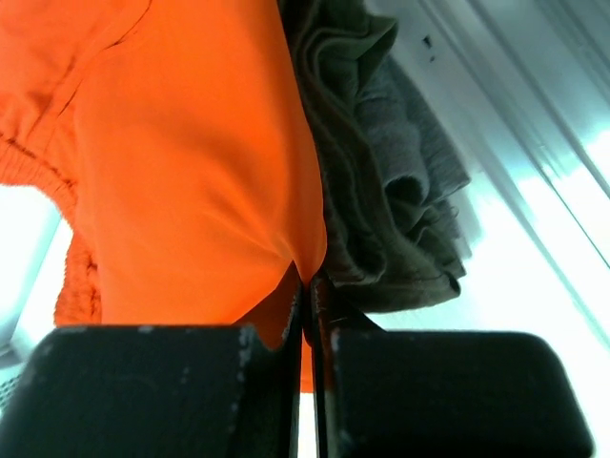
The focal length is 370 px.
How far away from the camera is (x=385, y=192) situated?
0.185m

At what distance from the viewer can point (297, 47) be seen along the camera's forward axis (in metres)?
0.161

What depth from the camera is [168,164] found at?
0.207m

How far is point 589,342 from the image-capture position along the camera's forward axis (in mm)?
222

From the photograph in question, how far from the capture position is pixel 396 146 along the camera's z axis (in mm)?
178

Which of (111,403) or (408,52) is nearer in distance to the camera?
(111,403)

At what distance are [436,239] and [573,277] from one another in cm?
9.6

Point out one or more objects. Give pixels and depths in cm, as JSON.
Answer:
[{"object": "orange shorts", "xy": [191, 172], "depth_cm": 19.8}, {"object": "olive-green garment", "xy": [358, 179], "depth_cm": 17.9}]

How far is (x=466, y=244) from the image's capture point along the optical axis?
0.695 ft

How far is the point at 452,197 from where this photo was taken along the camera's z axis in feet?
0.685

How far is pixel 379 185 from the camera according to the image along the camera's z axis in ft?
0.566

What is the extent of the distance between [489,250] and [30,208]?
0.454 metres

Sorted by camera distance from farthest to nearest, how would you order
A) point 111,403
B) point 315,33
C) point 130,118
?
1. point 130,118
2. point 315,33
3. point 111,403

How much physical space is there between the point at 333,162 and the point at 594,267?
166mm

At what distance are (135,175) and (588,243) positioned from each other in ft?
0.865

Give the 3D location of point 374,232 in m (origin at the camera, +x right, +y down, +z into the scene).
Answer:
(0.033, 0.004, 0.187)

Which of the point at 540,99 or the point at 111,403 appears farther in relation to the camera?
the point at 540,99

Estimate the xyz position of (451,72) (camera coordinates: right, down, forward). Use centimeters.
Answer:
(7.9, -8.3, 20.2)
